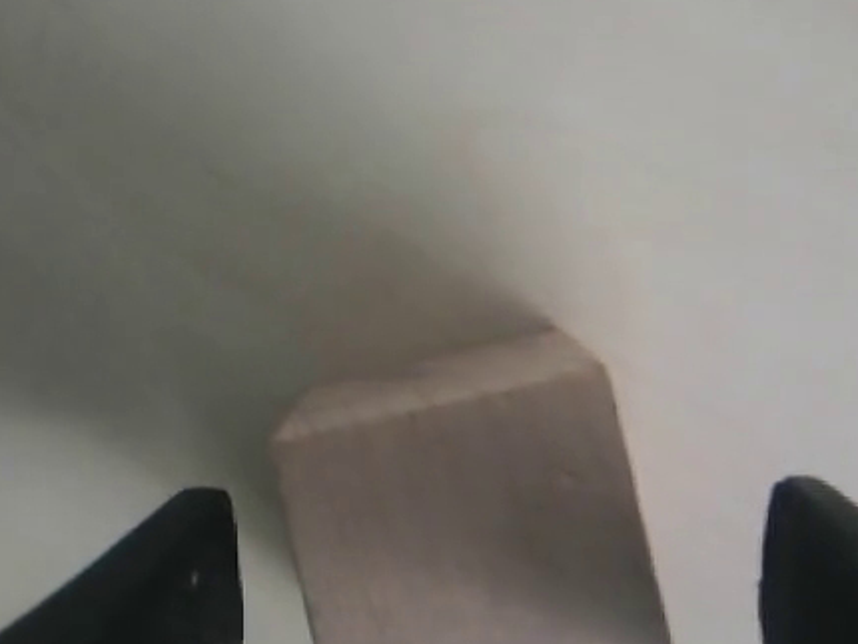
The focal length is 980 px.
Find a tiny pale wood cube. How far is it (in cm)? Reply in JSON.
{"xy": [463, 509], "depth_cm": 10.8}
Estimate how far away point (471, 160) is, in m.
0.146
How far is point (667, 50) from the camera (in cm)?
14.6
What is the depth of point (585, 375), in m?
0.108
